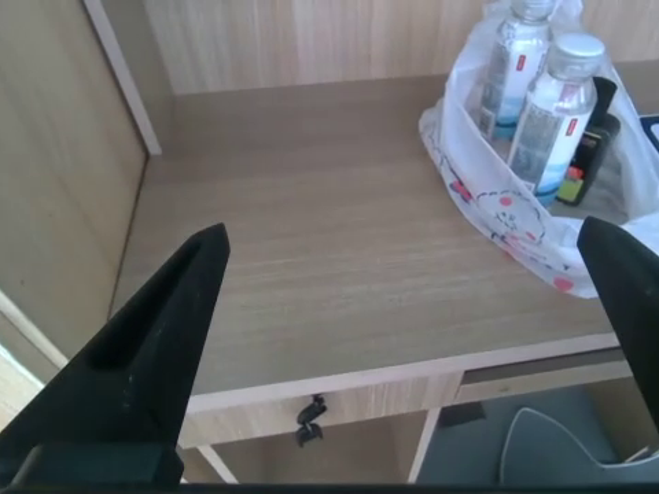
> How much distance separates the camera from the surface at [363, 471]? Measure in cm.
80.9 centimeters.
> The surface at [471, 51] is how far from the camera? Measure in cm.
45.8 centimeters.
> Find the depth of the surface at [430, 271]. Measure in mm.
420 millimeters.
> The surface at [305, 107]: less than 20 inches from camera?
No.
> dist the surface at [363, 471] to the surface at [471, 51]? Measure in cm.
70.7 centimeters.
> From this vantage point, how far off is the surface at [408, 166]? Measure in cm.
51.7 centimeters.
